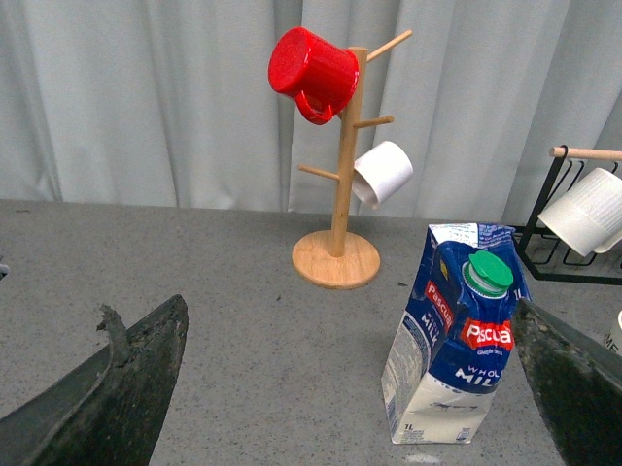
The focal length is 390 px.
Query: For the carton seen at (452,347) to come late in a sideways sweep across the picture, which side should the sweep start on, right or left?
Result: Left
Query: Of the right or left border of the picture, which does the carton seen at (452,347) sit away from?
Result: Left
